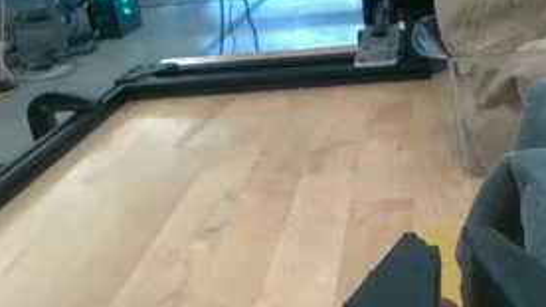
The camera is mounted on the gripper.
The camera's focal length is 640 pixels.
Depth comparison of point 307,96 and point 36,185: the farther is point 307,96.
The scene depth at point 521,44 is 514mm.
Seen from the camera, point 125,58 lies further off than point 64,151 by about 3956mm.
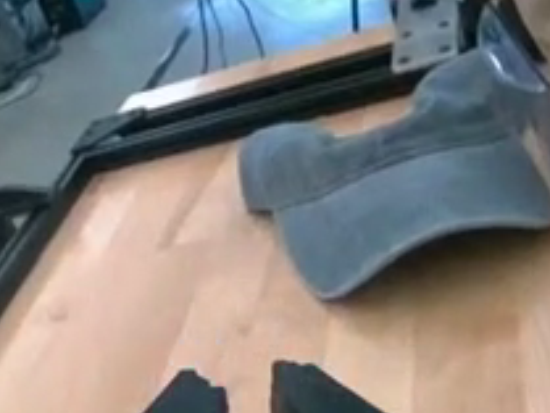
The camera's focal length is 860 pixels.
Depth comparison of point 532,406 and point 248,240: the farther is point 248,240.
The scene depth at point 172,209 is 668mm.
